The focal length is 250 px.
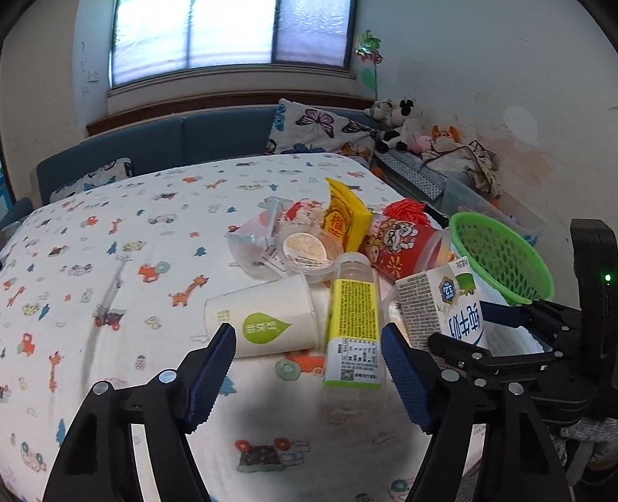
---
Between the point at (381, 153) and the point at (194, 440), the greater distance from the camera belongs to the point at (381, 153).
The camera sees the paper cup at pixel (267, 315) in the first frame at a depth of seventeen centimetres.
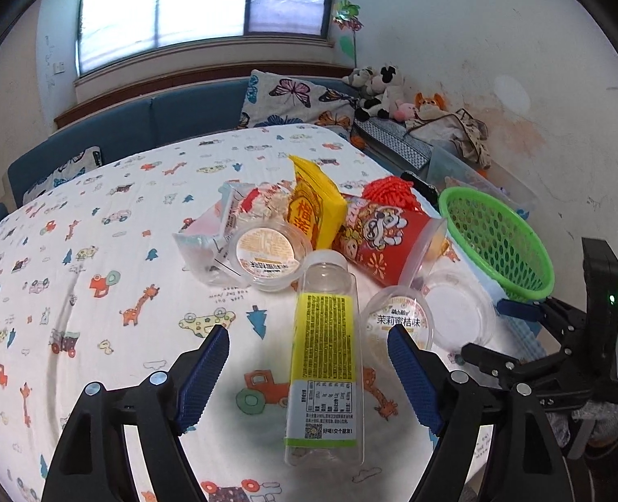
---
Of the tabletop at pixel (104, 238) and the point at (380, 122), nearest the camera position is the tabletop at pixel (104, 238).
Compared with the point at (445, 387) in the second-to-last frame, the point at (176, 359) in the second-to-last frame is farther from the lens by twelve centimetres.
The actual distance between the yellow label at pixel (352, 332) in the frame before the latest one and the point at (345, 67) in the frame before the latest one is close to two hundred thirty-seven centimetres.
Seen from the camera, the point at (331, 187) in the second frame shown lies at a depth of twenty centimetres.
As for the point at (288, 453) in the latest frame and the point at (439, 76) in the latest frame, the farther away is the point at (439, 76) in the latest frame.
